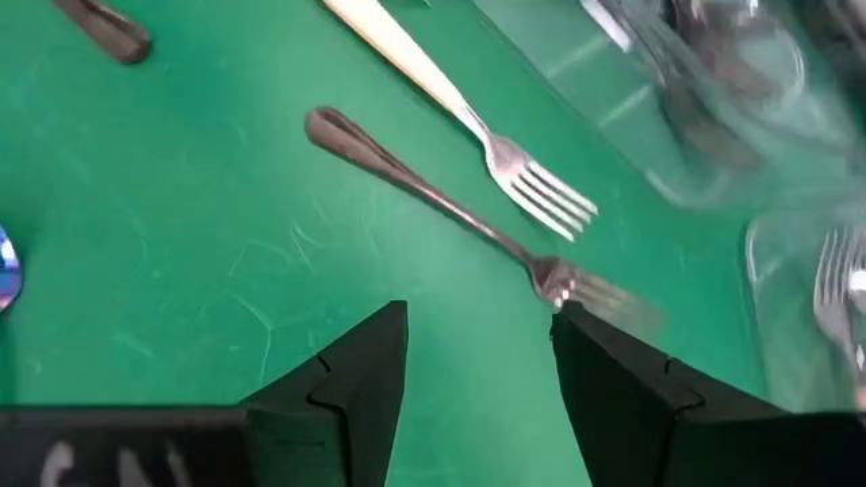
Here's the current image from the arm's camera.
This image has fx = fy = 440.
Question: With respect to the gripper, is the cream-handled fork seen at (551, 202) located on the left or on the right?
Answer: right

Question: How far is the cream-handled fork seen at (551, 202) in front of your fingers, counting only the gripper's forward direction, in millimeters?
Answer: 138

